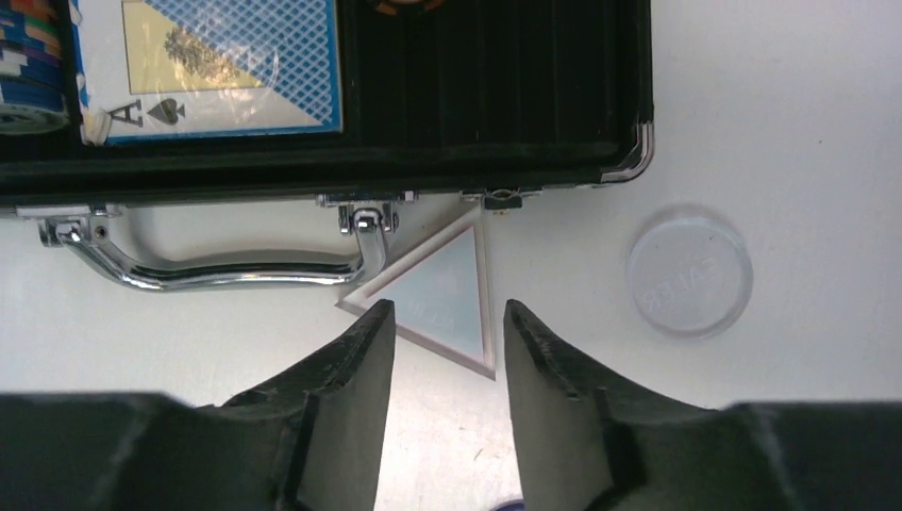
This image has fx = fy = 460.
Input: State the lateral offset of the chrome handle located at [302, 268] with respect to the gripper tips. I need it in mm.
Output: 59 to the left
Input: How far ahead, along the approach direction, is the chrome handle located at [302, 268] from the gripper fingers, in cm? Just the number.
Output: 3.0
